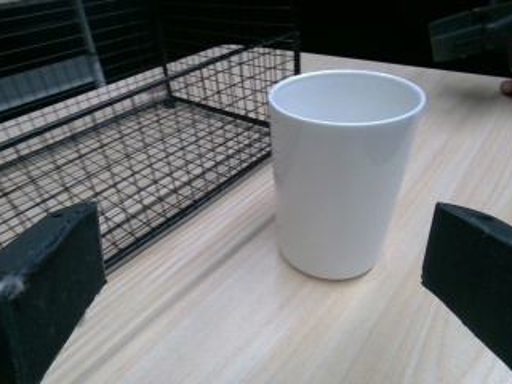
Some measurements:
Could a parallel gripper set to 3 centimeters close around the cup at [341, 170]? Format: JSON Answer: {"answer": false}
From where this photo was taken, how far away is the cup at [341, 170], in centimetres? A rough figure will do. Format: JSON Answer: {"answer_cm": 15}
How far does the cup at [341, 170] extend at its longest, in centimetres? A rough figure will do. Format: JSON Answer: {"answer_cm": 12}
